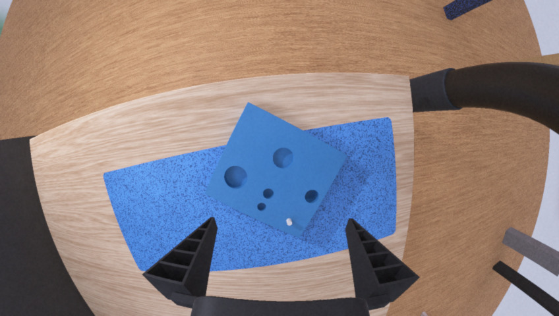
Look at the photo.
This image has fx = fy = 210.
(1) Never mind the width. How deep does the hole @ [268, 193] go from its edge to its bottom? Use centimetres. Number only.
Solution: 1.2
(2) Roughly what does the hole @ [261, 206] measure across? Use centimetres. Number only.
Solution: 1.3
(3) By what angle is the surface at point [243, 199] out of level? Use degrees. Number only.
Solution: 0
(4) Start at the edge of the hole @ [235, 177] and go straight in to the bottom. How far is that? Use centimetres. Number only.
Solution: 1.3
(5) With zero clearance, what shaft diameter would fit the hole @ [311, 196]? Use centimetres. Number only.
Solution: 2.2
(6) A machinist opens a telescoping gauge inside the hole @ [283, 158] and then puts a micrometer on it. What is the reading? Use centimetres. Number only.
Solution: 3.0
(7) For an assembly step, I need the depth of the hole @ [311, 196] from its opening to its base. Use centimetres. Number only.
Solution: 2.1
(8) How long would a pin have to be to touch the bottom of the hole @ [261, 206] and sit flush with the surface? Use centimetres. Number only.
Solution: 1.0
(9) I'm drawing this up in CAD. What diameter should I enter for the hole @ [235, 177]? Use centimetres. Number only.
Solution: 3.5
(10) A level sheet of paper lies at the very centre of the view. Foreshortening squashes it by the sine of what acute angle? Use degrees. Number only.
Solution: 81
